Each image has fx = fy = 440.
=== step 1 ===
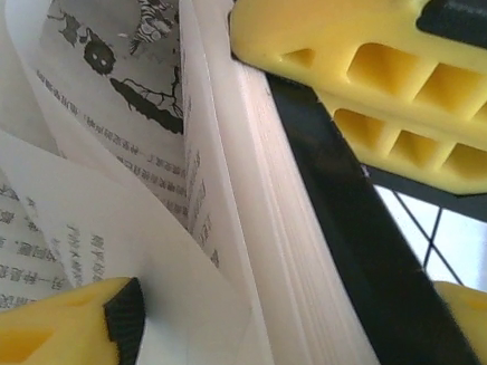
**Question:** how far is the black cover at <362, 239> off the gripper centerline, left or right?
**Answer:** Right by 0.5 inches

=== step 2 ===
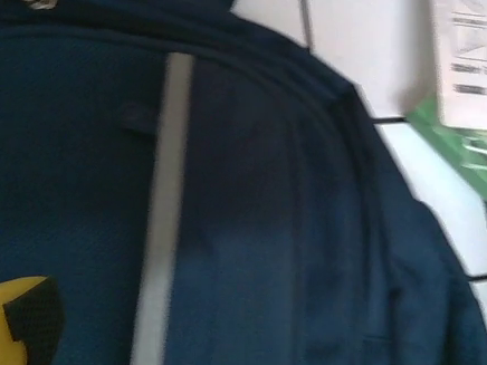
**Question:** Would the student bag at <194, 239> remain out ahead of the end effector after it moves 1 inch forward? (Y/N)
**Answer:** Y

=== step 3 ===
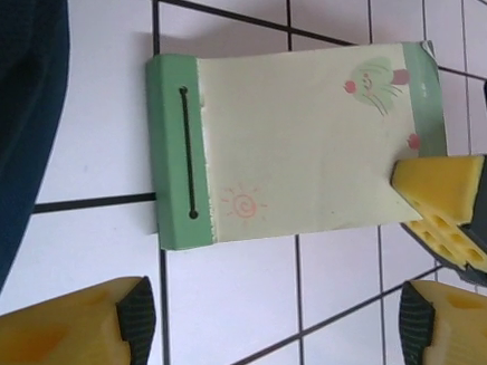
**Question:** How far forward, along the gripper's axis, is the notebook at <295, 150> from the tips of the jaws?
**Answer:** 4.9 inches

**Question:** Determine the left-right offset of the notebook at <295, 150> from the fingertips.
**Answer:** Right by 0.4 inches

